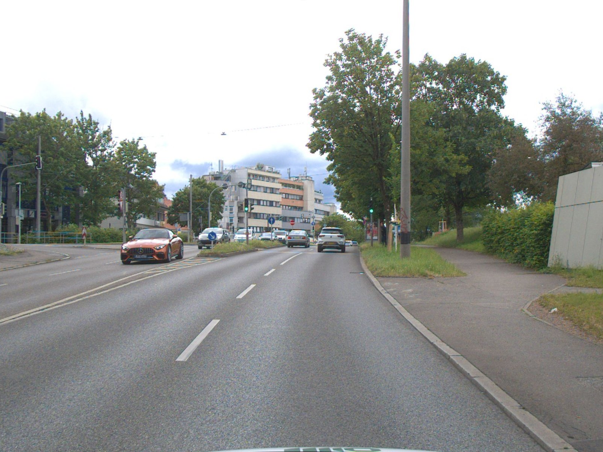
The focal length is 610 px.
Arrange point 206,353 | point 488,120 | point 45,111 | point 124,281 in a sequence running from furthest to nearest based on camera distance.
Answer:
point 45,111 → point 488,120 → point 124,281 → point 206,353

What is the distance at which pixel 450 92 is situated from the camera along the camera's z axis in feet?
132

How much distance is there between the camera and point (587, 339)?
26.0ft

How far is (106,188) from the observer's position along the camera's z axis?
7166 centimetres

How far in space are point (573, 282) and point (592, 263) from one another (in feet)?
12.2

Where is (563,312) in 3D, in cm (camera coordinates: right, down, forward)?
(439, 138, 1019)

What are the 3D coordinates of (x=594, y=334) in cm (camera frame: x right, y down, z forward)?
(394, 139, 819)

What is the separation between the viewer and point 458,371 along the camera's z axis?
6.61 m

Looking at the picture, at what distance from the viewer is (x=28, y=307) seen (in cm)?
1113

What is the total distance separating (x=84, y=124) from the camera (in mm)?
70217

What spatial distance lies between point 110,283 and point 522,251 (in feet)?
52.0

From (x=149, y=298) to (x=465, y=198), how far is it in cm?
3315

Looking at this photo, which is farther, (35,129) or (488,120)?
(35,129)

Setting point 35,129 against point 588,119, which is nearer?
point 588,119

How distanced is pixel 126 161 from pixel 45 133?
1483 centimetres

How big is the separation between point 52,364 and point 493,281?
41.0ft

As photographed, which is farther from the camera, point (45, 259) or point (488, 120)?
point (488, 120)

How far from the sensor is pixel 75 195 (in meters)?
70.7

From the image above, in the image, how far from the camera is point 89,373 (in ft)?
20.2

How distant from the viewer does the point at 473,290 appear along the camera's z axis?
14.3 metres

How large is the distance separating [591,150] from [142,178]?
6034 centimetres

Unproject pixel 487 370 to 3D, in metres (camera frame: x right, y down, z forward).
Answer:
(1.98, 1.46, 6.47)

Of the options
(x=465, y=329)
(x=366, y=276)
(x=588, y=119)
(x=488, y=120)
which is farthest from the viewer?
(x=488, y=120)
